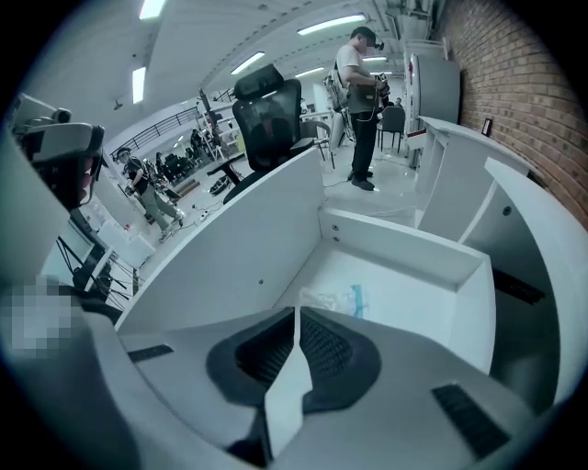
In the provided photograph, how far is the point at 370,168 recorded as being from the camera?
1.710 meters

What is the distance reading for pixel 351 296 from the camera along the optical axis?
0.198 m

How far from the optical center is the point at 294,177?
0.175m

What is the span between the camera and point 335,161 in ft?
6.828

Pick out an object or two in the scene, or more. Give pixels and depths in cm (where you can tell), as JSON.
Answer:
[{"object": "person", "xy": [363, 101]}, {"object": "drawer", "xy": [404, 252], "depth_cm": 19.5}]

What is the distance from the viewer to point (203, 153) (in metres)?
3.601

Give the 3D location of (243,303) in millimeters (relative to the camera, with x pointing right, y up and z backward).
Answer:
(-67, -85, -162)

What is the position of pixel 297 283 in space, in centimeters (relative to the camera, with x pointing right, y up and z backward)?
(0.3, -8.5, -24.7)

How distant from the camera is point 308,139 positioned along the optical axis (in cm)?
63.0

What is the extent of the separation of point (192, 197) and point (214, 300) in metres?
3.464

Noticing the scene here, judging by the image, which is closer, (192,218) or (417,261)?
(417,261)

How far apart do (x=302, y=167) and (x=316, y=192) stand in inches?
2.32

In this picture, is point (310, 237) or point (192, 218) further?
point (192, 218)

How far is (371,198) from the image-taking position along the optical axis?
125.1 cm

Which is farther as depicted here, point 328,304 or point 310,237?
point 310,237

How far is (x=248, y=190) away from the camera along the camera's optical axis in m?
0.132

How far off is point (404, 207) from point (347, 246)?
1229 millimetres

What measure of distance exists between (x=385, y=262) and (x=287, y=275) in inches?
7.15
